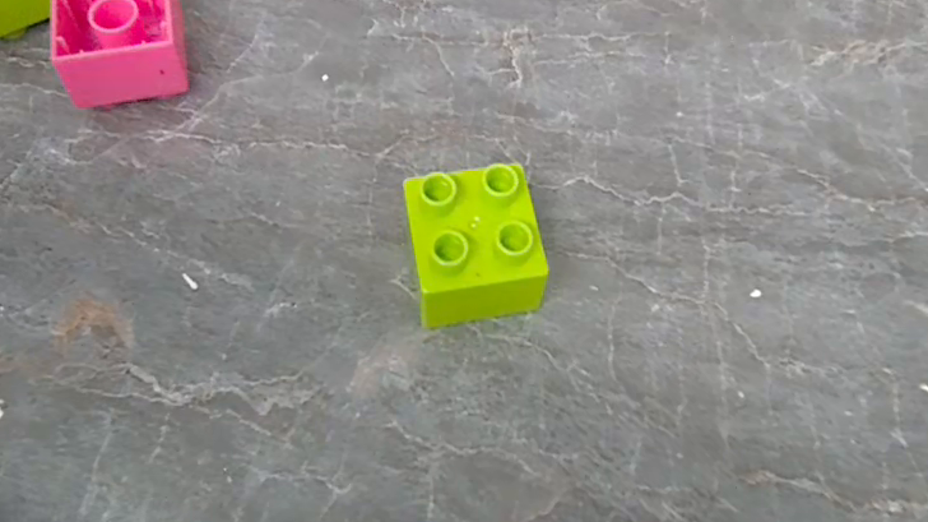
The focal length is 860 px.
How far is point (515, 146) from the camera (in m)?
0.250
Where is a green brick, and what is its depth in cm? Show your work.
Location: (477, 253)
Edge pixels: (467, 171), (488, 317)
Size in pixels = √((488 - 467)² + (317 - 171)²) = 148 px
Real size ≈ 3.5 cm
Depth = focal length × real size / size in pixels = 860 × 3.5 / 148 = 20.3 cm
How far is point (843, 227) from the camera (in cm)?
24.3
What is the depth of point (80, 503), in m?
0.196
